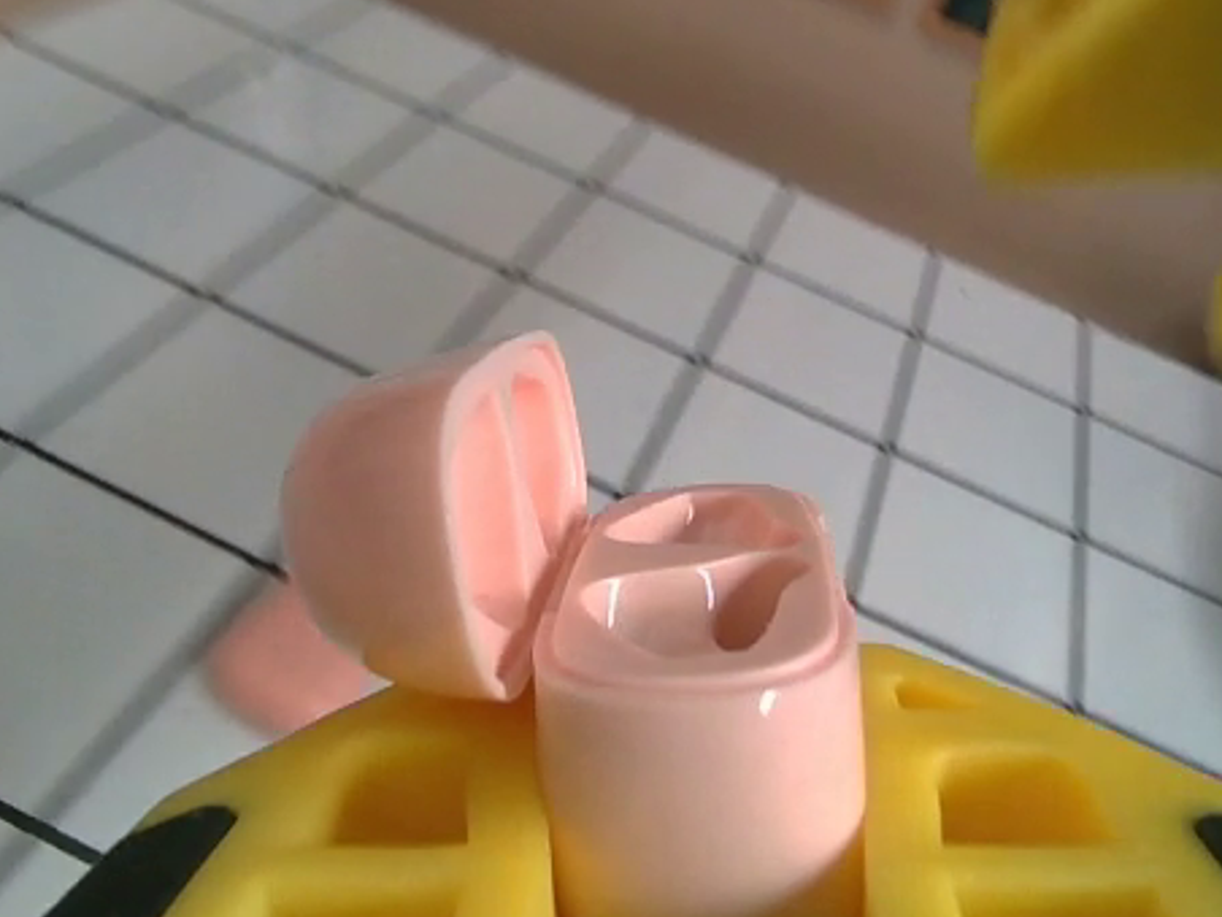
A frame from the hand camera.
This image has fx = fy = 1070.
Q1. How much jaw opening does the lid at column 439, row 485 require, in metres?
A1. ~0.022 m

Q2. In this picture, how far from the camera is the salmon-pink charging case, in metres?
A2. ~0.074 m

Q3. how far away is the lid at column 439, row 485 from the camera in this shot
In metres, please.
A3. ~0.066 m

